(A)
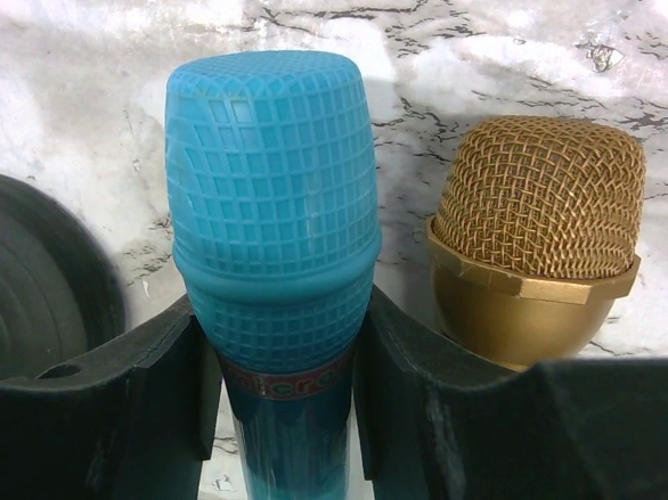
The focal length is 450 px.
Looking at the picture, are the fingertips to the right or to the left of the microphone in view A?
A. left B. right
A

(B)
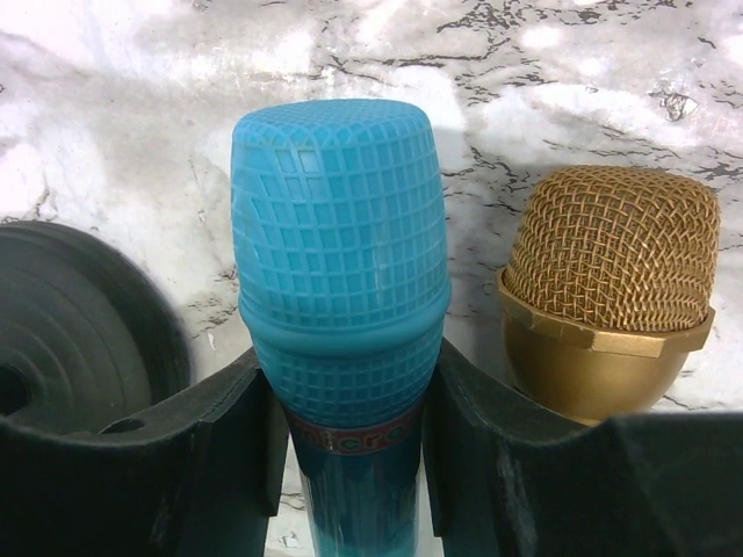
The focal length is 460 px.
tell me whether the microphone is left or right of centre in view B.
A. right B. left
A

